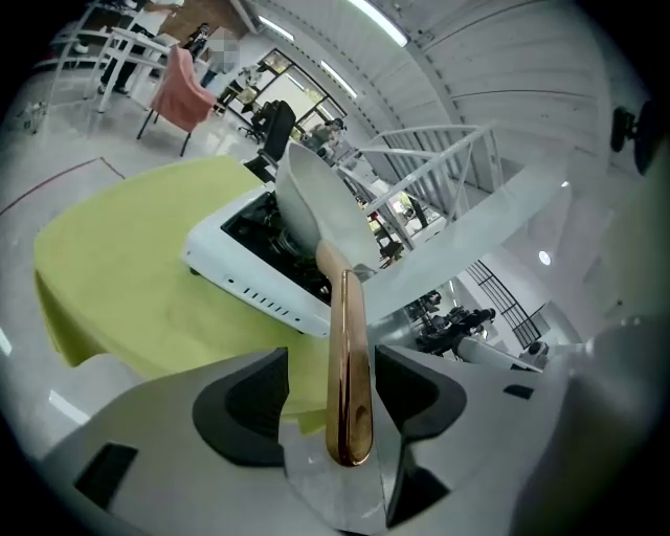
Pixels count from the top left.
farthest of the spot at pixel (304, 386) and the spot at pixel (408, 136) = The spot at pixel (408, 136)
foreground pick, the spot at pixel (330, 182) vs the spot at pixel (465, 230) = The spot at pixel (330, 182)
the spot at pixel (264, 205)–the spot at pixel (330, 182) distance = 19.3 centimeters
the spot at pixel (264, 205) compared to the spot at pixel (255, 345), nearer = The spot at pixel (255, 345)
